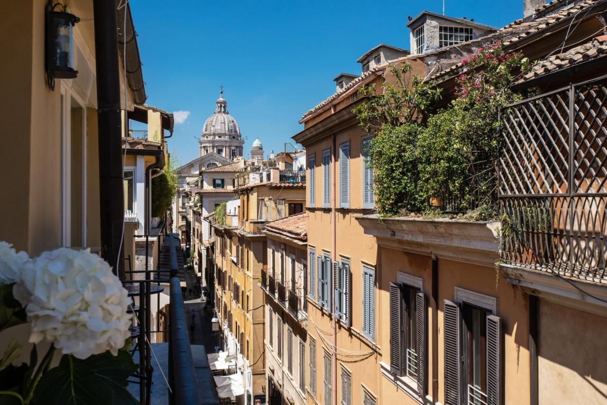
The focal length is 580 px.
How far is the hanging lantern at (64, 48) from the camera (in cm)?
342.8
